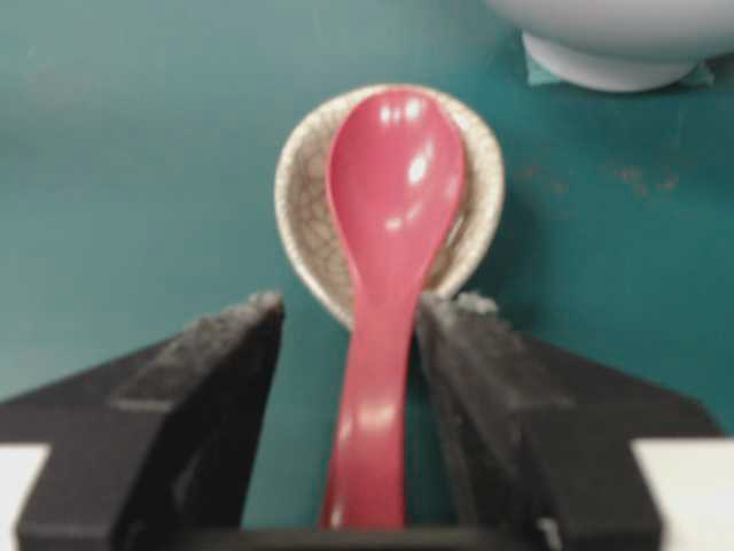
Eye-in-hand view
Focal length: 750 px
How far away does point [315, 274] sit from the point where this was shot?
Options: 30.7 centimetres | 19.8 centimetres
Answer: 19.8 centimetres
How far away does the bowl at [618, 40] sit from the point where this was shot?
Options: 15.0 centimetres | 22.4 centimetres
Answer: 22.4 centimetres
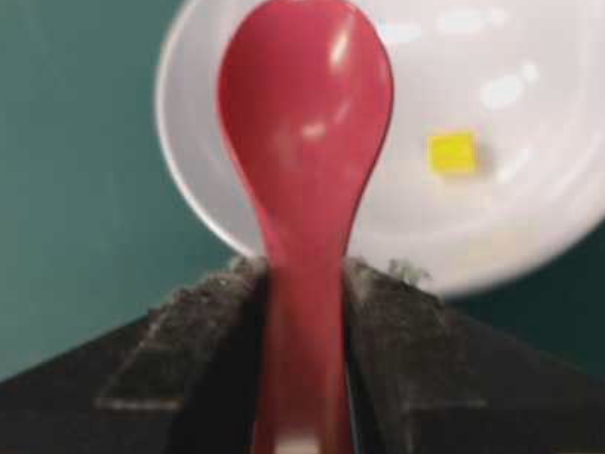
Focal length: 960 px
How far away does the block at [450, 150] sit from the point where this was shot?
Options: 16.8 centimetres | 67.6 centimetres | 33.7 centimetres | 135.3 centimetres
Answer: 33.7 centimetres
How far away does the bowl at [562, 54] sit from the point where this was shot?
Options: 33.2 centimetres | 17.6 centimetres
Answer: 33.2 centimetres
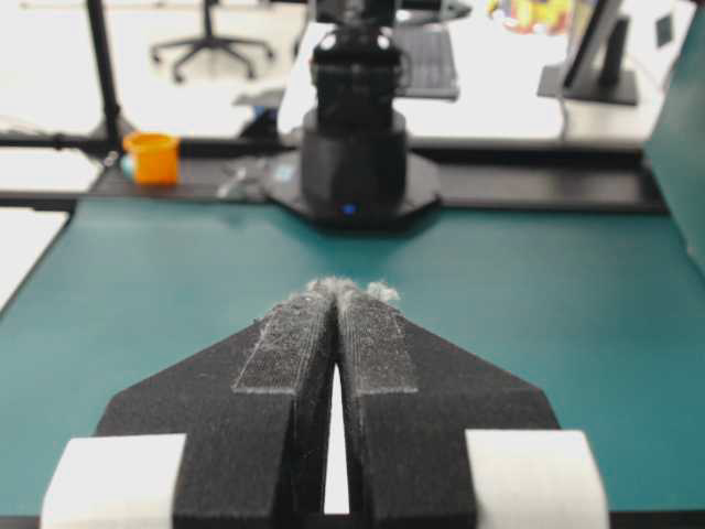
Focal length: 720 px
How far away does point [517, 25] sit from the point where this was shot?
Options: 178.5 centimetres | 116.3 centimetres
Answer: 178.5 centimetres
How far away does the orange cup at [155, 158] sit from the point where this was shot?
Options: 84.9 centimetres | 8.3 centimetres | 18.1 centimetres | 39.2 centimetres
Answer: 84.9 centimetres
